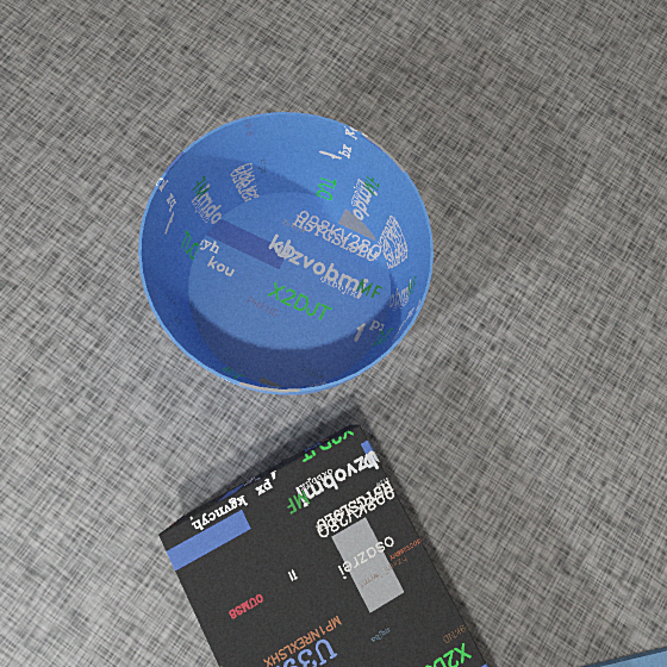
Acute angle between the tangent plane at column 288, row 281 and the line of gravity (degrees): 90
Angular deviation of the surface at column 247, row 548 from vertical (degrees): 90
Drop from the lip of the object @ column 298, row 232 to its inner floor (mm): 84
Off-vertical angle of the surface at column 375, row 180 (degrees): 3
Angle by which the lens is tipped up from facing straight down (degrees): 11
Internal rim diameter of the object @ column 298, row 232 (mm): 157
